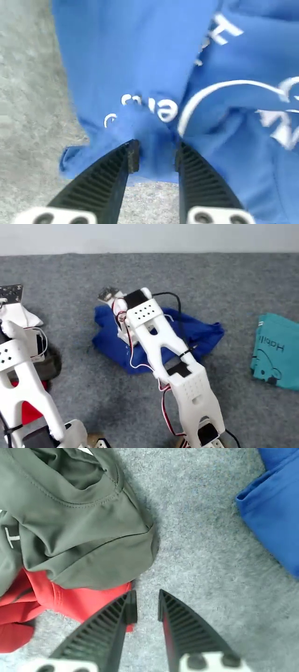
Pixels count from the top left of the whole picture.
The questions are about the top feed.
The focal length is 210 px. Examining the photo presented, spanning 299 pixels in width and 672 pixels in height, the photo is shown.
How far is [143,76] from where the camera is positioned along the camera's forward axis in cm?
13.4

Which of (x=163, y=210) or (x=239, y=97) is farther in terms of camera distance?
(x=163, y=210)

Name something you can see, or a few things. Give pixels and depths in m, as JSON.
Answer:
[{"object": "blue shirt", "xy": [140, 56], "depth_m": 0.130}]

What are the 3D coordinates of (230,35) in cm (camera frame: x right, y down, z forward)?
(4.5, -4.5, 12.4)

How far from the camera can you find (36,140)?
0.18m

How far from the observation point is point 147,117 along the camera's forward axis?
139 mm

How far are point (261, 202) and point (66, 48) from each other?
183 millimetres

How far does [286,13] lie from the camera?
12.0cm

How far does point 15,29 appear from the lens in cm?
14.0

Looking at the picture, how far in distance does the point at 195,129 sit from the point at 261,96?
0.154ft

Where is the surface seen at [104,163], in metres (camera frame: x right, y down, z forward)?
(-0.025, 0.026, 0.106)

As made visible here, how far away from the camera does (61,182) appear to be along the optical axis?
20.1 cm

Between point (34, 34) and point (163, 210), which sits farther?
point (163, 210)

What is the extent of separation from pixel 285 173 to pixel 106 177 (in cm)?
13.9

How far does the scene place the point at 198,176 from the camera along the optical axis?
0.324 feet

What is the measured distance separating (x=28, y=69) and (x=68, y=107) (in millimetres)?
39

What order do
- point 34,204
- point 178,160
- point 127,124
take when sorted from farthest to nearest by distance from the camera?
point 34,204, point 127,124, point 178,160

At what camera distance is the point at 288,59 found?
0.13 metres
